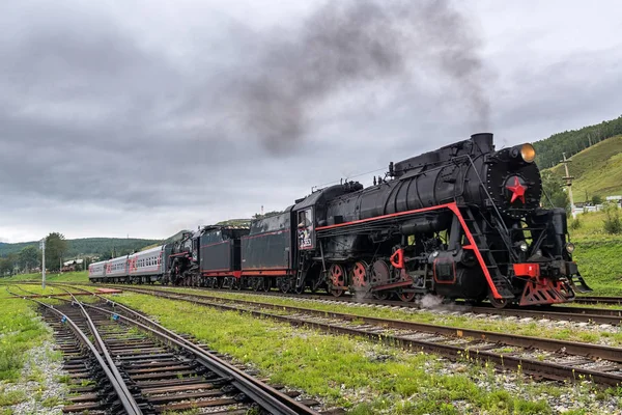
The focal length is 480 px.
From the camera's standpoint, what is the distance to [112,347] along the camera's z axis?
8727 mm

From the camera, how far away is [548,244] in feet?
37.2

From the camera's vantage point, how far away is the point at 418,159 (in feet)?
46.2

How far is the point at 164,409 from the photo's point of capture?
16.2 ft

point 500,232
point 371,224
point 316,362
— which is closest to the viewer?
point 316,362

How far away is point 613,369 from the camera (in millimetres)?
5461

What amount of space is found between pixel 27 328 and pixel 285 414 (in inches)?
398

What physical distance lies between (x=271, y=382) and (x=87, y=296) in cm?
2148

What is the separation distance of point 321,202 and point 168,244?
24831mm

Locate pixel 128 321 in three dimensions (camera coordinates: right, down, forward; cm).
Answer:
(-480, 298, 1250)

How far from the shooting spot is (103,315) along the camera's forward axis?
46.6 ft

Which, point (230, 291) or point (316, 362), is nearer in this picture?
point (316, 362)

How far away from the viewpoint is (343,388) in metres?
5.61

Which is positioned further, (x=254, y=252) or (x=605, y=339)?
(x=254, y=252)

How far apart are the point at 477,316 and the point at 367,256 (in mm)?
5310

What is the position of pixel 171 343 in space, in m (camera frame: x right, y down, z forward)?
(-2.53, 2.47, 8.65)

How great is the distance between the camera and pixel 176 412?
191 inches

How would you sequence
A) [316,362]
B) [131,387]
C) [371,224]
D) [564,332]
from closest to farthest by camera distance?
[131,387] → [316,362] → [564,332] → [371,224]

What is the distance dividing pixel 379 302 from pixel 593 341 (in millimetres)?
6825

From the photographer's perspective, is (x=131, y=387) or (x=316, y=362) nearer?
(x=131, y=387)

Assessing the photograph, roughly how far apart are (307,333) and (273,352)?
186 cm

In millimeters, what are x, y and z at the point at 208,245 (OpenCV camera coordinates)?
(-6333, 2347, 29547)

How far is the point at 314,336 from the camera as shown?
8898mm
